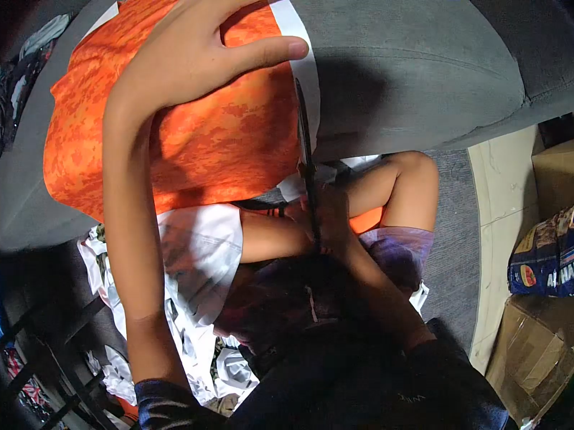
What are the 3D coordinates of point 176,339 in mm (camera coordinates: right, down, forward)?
(-288, 316, 448)

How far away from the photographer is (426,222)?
1.271ft

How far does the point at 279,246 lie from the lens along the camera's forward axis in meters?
0.423

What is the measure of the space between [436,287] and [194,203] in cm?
66.6

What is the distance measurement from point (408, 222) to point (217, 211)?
367 mm

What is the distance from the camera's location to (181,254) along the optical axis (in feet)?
1.189

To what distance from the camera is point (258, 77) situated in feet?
0.422

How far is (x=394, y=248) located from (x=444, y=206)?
0.906 ft

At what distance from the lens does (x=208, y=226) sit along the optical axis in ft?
1.246

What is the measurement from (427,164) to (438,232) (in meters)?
0.233

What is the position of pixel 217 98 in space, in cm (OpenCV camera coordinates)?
(-5.0, -8.2, 13.4)

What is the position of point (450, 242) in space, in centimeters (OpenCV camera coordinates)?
(47.4, 7.8, 50.8)

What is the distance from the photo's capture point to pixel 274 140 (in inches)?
8.36

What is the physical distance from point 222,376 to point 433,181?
27.08 inches

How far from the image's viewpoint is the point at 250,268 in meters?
0.424

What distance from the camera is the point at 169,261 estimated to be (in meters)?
0.350

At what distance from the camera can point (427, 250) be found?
1.286ft
